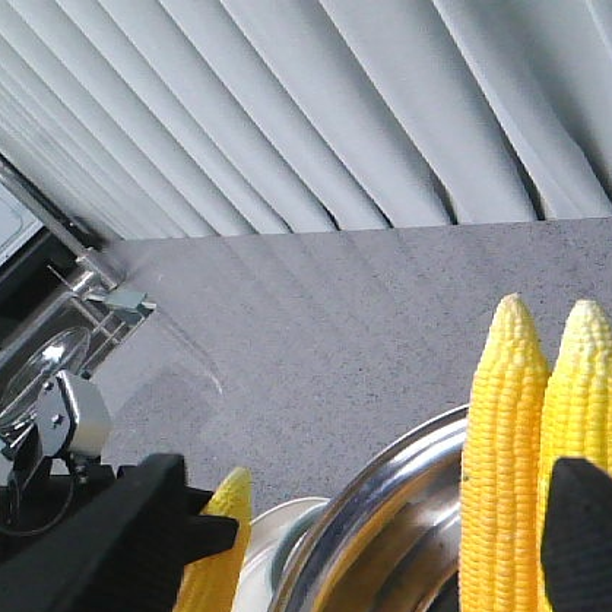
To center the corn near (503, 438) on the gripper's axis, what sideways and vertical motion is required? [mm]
Right: 63 mm, down: 100 mm.

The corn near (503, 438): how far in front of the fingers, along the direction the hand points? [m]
About 0.199 m.

